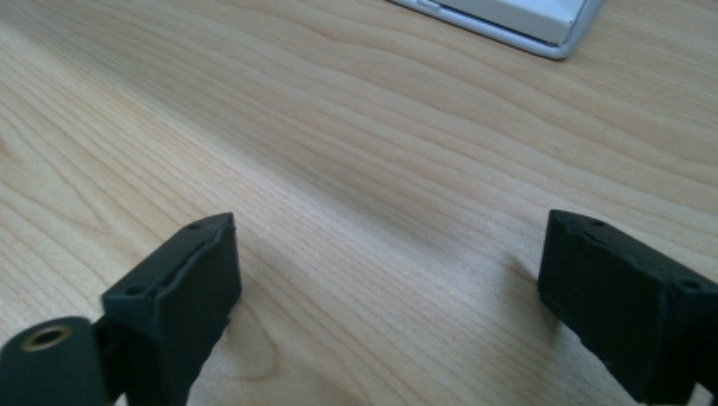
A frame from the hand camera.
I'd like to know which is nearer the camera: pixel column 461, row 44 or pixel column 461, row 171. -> pixel column 461, row 171
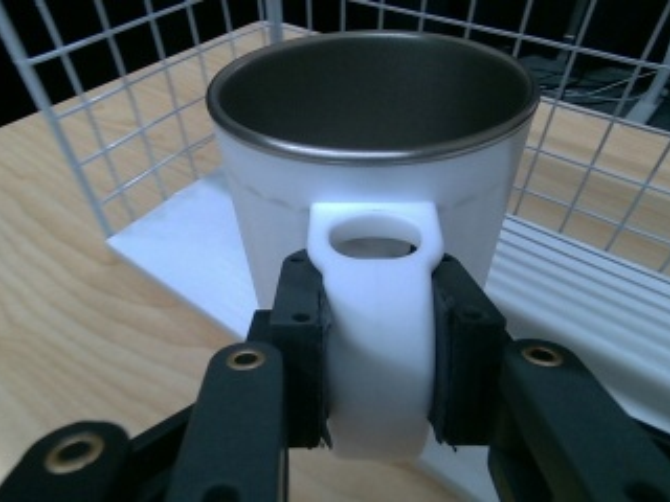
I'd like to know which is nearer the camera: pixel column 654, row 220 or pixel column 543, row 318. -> pixel column 543, row 318
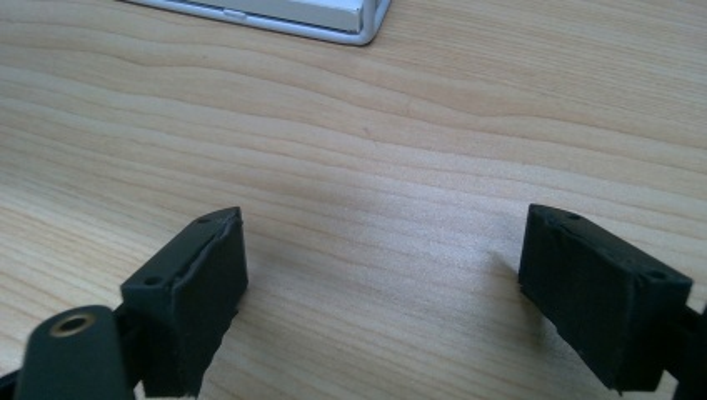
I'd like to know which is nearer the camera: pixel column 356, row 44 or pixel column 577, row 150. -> pixel column 577, row 150
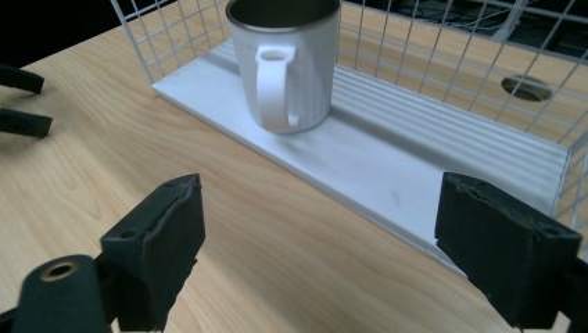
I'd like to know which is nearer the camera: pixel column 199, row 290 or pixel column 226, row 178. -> pixel column 199, row 290
